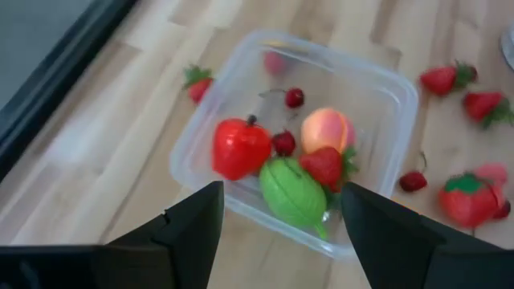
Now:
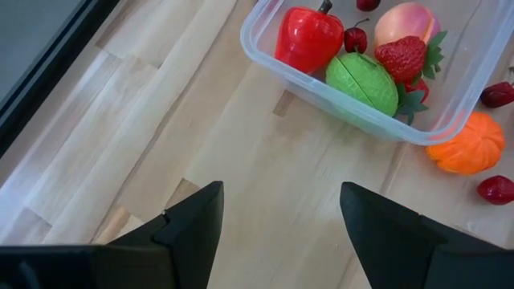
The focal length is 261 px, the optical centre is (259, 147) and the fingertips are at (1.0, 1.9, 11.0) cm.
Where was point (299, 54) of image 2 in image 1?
[232, 162]
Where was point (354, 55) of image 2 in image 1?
[282, 165]
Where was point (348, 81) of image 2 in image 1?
[278, 192]
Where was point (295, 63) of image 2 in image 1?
[230, 170]
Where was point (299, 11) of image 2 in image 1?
[229, 124]
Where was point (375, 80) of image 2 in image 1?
[302, 190]
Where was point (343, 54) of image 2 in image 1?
[272, 162]
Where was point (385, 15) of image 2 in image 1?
[308, 119]
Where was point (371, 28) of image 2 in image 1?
[298, 128]
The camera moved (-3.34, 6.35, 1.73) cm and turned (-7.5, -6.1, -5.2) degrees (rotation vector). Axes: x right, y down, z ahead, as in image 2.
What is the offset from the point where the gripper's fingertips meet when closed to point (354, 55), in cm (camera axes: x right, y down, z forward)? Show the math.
Match in image 1: (282, 165)
Lens distortion: small
Without the rotation = (282, 165) rotated by (7.5, 6.1, 5.2) degrees = (310, 134)
Parallax in y = 134 − 55 = 79 px
Pixels from centre = 134 − 147 = -13 px
Depth = (focal length × move down − pixels from centre × move ahead) ÷ parallax = (261 × 6.35 − (-13) × 1.73) ÷ 79 = (1657.35 − (-22.49)) ÷ 79 = 1679.84 ÷ 79 = 21.3 cm
Right of the camera ≈ 7.9 cm
Down from the camera ≈ -7.6 cm
Offset = (right, down, depth) − fingertips = (7.9, -7.6, 21.3) − (1.0, 1.9, 11.0) = (6.9, -9.5, 10.3) cm
Between the fingers? no
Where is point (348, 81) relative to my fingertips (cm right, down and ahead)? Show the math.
Match in image 1: (278, 192)
Lens distortion: small
Without the rotation = (278, 192) rotated by (7.5, 6.1, 5.2) degrees = (303, 161)
Parallax in y = 161 − 81 = 80 px
Pixels from centre = 161 − 147 = 14 px
Depth = (focal length × move down − pixels from centre × move ahead) ÷ parallax = (261 × 6.35 − 14 × 1.73) ÷ 80 = (1657.35 − 24.22) ÷ 80 = 1633.13 ÷ 80 = 20.4 cm
Right of the camera = (x − centre x) × depth ÷ focal length = (348 − 259) × 20.4 ÷ 261 = 7.0 cm
Down from the camera = (y − centre y) × depth ÷ focal length = (81 − 147) × 20.4 ÷ 261 = -5.2 cm
Offset = (right, down, depth) − fingertips = (7.0, -5.2, 20.4) − (1.0, 1.9, 11.0) = (6.0, -7.1, 9.4) cm
Between the fingers? no
